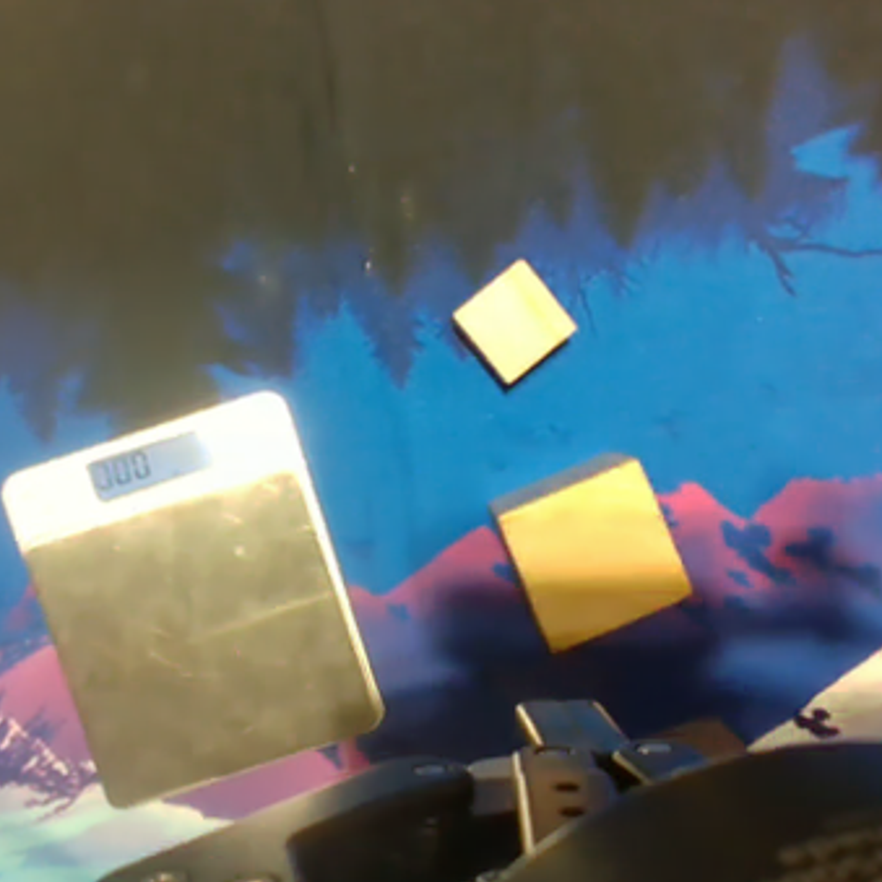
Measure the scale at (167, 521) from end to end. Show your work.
Actual size ≈ 12.5 cm
Opposite edges: (138, 432), (249, 765)
Apparent size = √((249 − 138)² + (765 − 432)²) = 351 px
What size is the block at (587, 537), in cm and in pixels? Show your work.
Actual size ≈ 5.1 cm
Opposite edges: (561, 475), (623, 624)
Apparent size = √((623 − 561)² + (624 − 475)²) = 161 px
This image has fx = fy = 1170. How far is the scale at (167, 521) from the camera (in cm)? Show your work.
Depth = focal length × actual size ÷ apparent size = 1170 × 12.5 ÷ 351 = 41.7 cm
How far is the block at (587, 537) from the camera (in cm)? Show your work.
Depth = focal length × actual size ÷ apparent size = 1170 × 5.1 ÷ 161 = 37.1 cm
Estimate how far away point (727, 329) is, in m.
0.42
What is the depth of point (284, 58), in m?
0.42
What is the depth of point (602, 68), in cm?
41.5
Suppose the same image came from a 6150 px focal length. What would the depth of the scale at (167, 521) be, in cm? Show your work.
Depth = focal length × actual size ÷ apparent size = 6150 × 12.5 ÷ 351 = 219.0 cm
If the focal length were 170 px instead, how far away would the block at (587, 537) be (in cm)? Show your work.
Depth = focal length × actual size ÷ apparent size = 170 × 5.1 ÷ 161 = 5.4 cm
